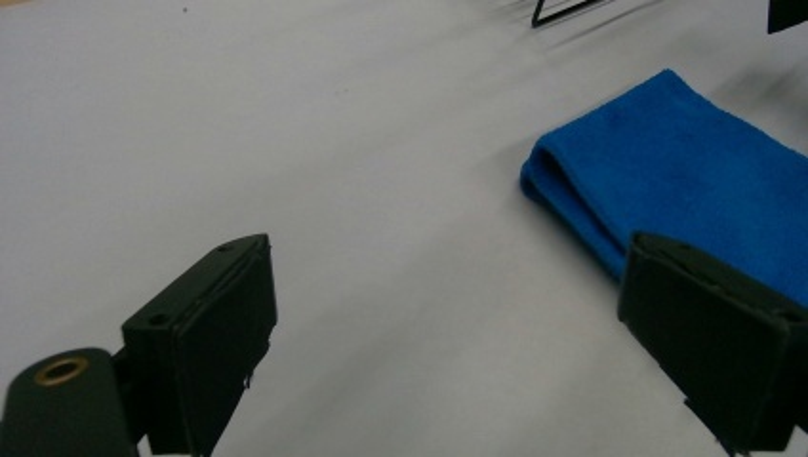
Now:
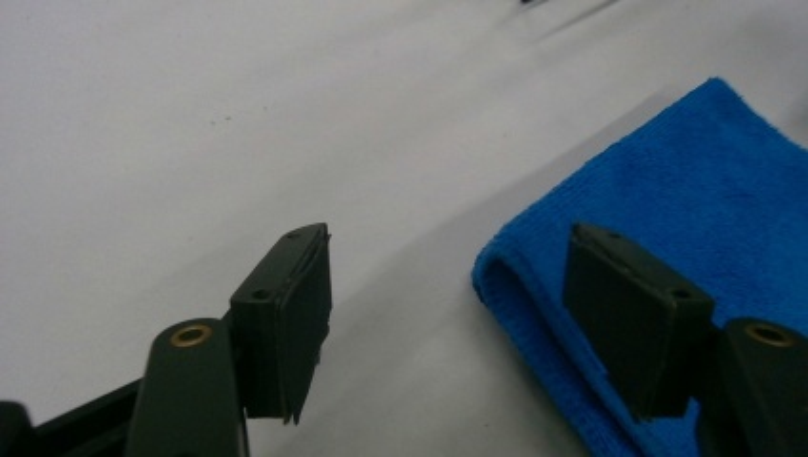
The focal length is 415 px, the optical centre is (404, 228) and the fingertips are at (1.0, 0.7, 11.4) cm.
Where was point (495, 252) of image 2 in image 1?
[540, 145]
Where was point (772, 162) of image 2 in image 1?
[707, 119]
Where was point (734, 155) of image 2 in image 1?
[682, 114]
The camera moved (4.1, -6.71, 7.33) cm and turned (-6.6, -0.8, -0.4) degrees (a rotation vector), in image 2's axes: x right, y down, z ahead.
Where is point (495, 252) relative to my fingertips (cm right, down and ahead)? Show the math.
Same point in image 1: (540, 145)
Lens distortion: small
With the camera's turn undone = (540, 145) rotated by (6.6, 0.8, 0.4) degrees = (551, 94)
Parallax in y = 94 − 252 = -158 px
Pixels from centre = 94 − 228 = -134 px
Depth = (focal length × move down − pixels from centre × move ahead) ÷ parallax = (415 × (-6.71) − (-134) × 7.33) ÷ (-158) = (-2784.65 − (-982.22)) ÷ (-158) = -1802.43 ÷ (-158) = 11.4 cm
Right of the camera = (x − centre x) × depth ÷ focal length = (495 − 404) × 11.4 ÷ 415 = 2.5 cm
Down from the camera = (y − centre y) × depth ÷ focal length = (252 − 228) × 11.4 ÷ 415 = 0.7 cm
From the fingertips = (right, down, depth) − fingertips = (2.5, 0.7, 11.4) − (1.0, 0.7, 11.4) = (1.5, 0.0, 0.0) cm
If I closed now, would that point be between the fingertips? yes
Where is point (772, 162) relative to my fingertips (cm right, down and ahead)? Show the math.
Same point in image 1: (707, 119)
Lens distortion: small
With the camera's turn undone = (707, 119) rotated by (6.6, 0.8, 0.4) degrees = (729, 67)
Parallax in y = 67 − 162 = -95 px
Pixels from centre = 67 − 228 = -161 px
Depth = (focal length × move down − pixels from centre × move ahead) ÷ parallax = (415 × (-6.71) − (-161) × 7.33) ÷ (-95) = (-2784.65 − (-1180.13)) ÷ (-95) = -1604.52 ÷ (-95) = 16.9 cm
Right of the camera ≈ 15.2 cm
Down from the camera ≈ -2.7 cm
From the fingertips = (right, down, depth) − fingertips = (15.2, -2.7, 16.9) − (1.0, 0.7, 11.4) = (14.2, -3.4, 5.5) cm
If I closed now, would that point be between the fingertips? no
